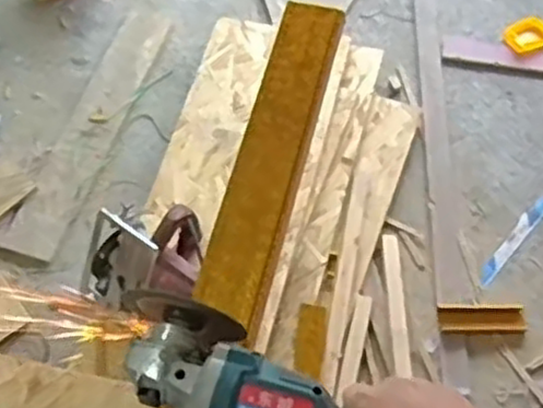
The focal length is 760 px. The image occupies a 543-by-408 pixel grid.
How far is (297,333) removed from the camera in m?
1.366

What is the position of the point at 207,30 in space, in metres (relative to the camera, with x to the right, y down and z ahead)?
(-0.148, -0.400, 1.754)

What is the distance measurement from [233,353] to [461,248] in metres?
1.082

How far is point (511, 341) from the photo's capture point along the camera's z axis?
4.593 feet

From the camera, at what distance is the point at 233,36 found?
168.0cm

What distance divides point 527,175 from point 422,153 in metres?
0.219

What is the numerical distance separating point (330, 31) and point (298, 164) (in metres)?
0.142

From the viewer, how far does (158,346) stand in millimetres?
494

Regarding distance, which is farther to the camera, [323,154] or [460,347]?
[323,154]

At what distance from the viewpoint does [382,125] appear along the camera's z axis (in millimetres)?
1583

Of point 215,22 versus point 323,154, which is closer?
point 323,154

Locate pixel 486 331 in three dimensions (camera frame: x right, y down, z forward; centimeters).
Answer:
(40.2, 23.9, 140.3)

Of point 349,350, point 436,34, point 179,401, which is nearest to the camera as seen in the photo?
point 179,401

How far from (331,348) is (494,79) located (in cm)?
71.5

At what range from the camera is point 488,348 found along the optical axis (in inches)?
54.72

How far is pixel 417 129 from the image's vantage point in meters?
1.605

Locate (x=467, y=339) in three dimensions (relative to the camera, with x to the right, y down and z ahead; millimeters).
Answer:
(363, 252, 1398)

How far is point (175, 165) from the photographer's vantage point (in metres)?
1.551

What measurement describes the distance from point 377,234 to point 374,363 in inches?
9.95

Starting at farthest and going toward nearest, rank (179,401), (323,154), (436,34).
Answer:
(436,34) → (323,154) → (179,401)

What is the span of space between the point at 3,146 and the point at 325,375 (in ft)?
2.736

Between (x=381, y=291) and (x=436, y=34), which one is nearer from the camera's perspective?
(x=381, y=291)

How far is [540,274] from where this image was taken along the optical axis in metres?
1.461
